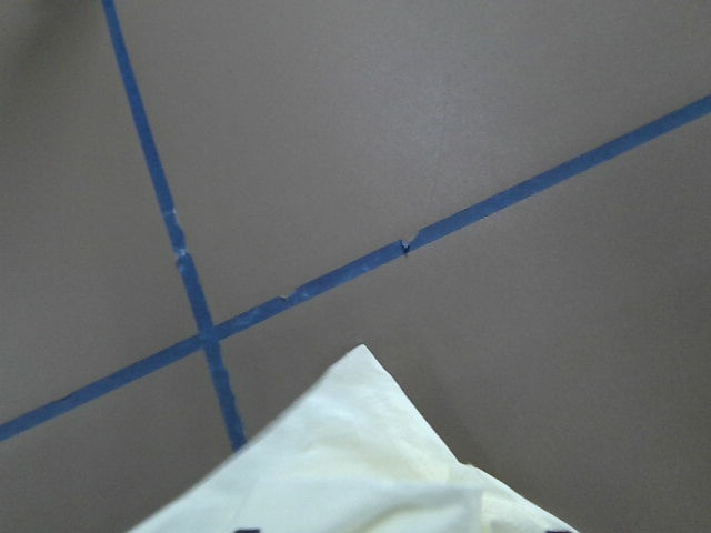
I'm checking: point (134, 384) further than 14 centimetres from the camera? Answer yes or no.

yes

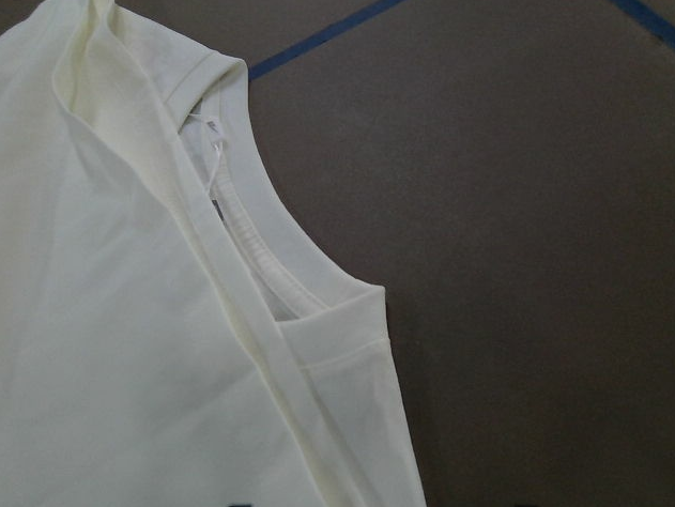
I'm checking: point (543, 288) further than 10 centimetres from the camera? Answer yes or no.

yes

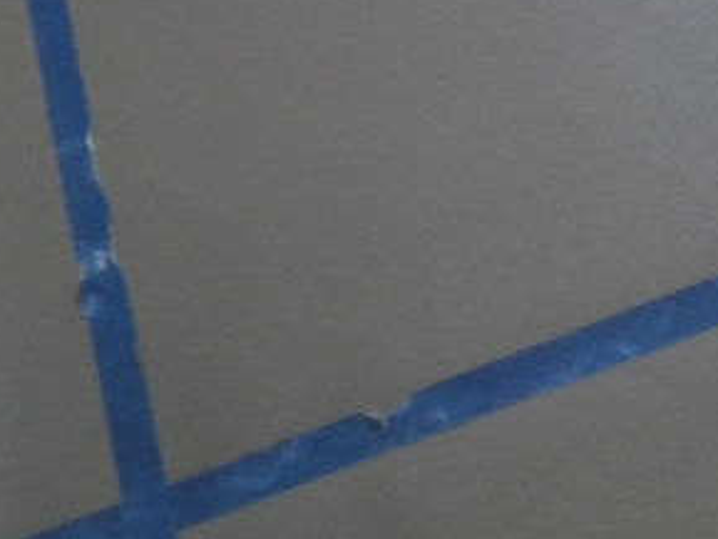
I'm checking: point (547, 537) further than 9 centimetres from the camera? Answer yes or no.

yes

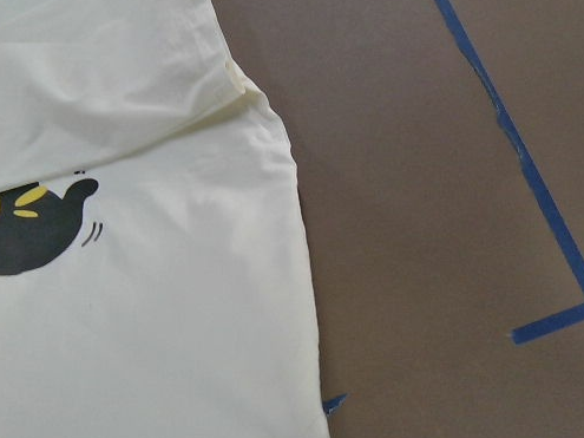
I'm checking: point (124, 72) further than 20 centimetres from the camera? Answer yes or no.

yes

